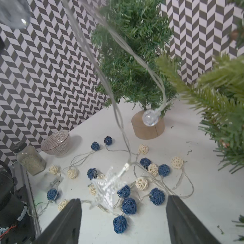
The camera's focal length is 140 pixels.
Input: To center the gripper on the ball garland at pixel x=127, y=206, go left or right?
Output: Right, as far as I can tell.
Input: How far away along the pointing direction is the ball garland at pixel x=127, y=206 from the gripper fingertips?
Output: About 12.3 centimetres, forward only.
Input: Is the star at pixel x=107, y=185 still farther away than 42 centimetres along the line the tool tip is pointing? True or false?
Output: false
